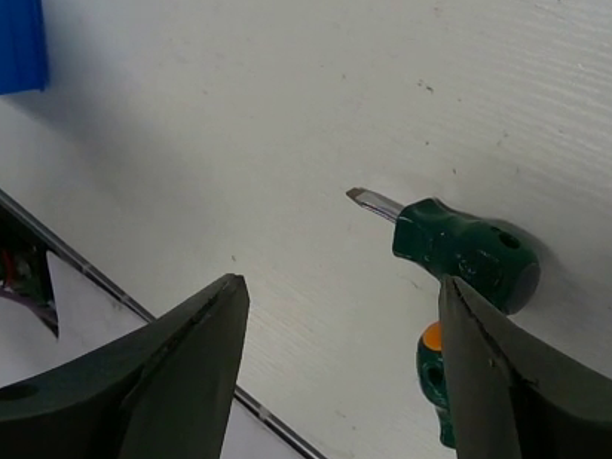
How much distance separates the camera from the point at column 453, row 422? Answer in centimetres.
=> about 12.8 cm
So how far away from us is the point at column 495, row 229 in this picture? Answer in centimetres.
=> about 21.7 cm
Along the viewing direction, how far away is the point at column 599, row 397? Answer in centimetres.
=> about 7.1 cm
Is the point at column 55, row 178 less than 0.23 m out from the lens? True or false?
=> false
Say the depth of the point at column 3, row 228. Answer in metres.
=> about 0.592 m
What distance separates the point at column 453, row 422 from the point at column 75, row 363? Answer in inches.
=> about 3.1 in
